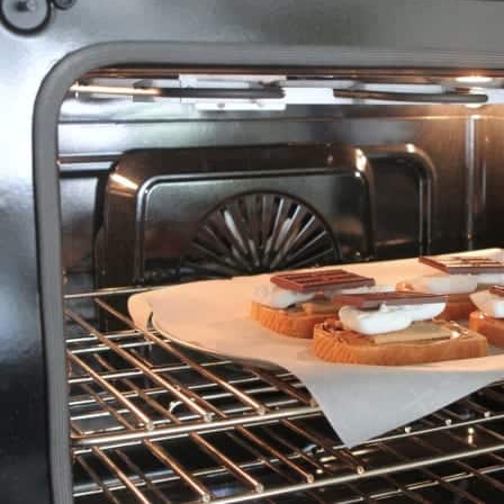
The overall length of the s'mores toast at (393, 331) works out to 11.8cm.
Seen from the camera, the s'mores toast at (393, 331) lies at a depth of 103.6cm.
